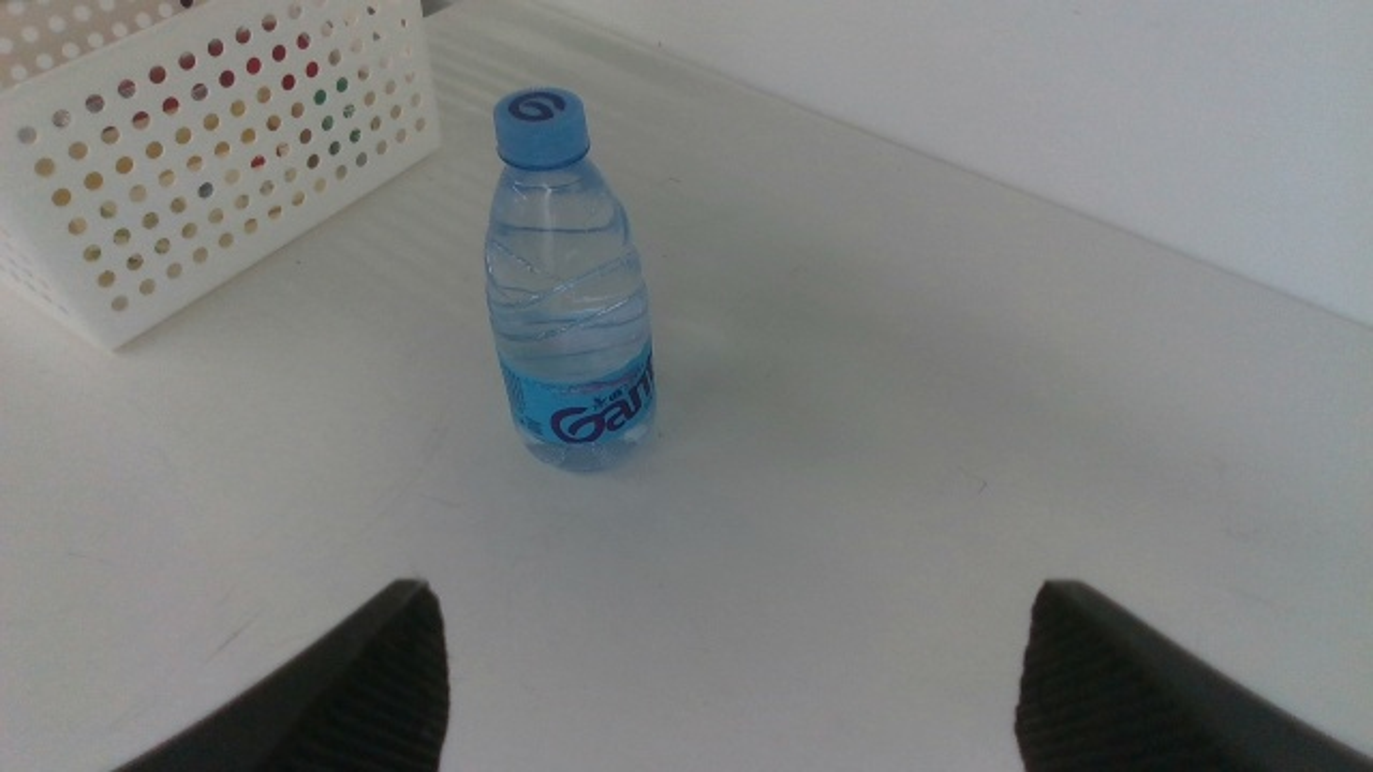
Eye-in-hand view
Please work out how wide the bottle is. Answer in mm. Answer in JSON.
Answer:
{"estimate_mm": 60}
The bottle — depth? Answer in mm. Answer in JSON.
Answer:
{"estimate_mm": 355}
